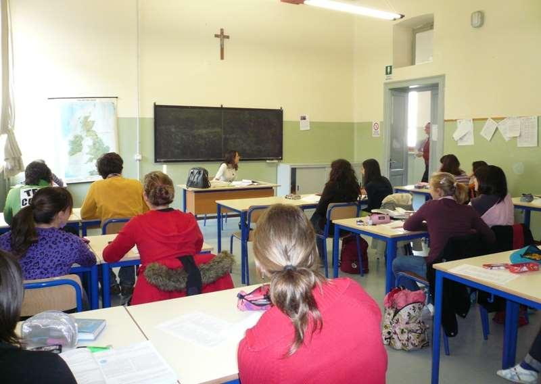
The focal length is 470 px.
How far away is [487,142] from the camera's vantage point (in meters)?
6.82

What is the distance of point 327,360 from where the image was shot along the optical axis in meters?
1.21

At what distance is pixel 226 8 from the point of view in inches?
312

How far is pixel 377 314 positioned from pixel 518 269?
157 cm

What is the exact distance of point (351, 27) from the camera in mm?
9219

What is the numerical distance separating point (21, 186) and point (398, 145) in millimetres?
6619

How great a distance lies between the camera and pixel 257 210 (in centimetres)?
477

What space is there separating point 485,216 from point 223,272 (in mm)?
2479

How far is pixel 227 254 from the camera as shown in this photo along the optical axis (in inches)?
102

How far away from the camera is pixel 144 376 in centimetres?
150

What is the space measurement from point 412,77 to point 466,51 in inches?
42.2

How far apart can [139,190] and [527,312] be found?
135 inches

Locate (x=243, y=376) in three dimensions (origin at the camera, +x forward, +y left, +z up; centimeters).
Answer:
(130, 7, -51)

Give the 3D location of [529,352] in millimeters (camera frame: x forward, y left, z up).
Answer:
(2639, -1465, -909)

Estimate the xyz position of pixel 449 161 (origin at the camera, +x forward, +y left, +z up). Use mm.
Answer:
(5871, -2254, 379)

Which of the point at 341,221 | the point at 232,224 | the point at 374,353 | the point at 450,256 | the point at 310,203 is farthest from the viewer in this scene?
the point at 232,224

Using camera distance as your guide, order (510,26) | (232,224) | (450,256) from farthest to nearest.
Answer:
1. (232,224)
2. (510,26)
3. (450,256)

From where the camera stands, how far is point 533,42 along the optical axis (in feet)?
20.3

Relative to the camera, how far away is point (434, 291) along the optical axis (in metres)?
3.02

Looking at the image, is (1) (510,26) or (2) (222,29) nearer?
(1) (510,26)

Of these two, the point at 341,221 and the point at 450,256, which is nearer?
the point at 450,256

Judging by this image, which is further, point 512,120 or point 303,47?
point 303,47

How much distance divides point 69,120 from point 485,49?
6162 mm
